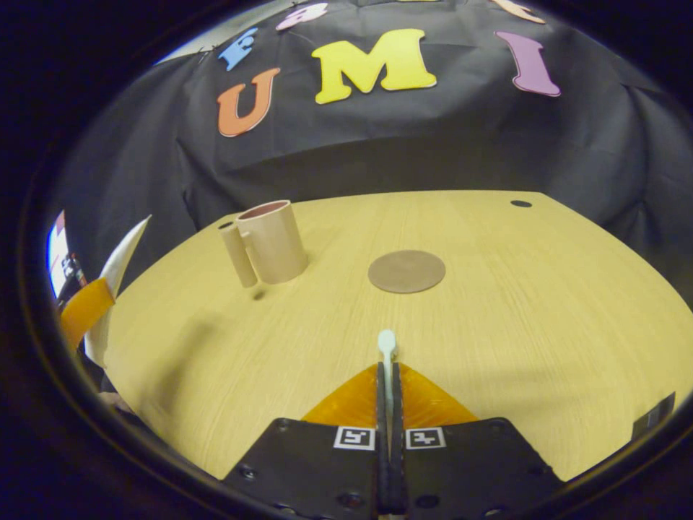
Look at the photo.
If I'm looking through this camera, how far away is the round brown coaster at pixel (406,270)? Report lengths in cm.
Roughly 27.4 cm from the viewpoint.
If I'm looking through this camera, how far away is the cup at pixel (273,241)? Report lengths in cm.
Roughly 27.0 cm from the viewpoint.
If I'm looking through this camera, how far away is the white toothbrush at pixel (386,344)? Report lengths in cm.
Roughly 16.6 cm from the viewpoint.
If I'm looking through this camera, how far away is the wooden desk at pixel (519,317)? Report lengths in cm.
Roughly 16.6 cm from the viewpoint.
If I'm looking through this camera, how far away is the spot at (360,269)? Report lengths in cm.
Roughly 29.9 cm from the viewpoint.
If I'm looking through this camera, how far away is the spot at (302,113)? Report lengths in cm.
Roughly 57.8 cm from the viewpoint.
